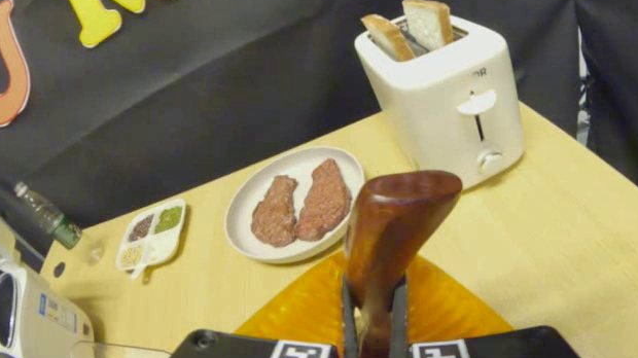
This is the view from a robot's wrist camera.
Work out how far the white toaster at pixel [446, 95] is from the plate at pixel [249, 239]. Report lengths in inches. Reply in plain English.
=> Roughly 12.0 inches.
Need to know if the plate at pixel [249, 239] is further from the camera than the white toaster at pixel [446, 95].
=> yes
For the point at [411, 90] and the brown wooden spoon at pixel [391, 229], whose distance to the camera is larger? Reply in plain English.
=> The farther one is the point at [411, 90].
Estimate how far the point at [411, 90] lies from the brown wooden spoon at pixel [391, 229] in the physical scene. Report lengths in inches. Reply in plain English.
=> Roughly 8.2 inches in a straight line.
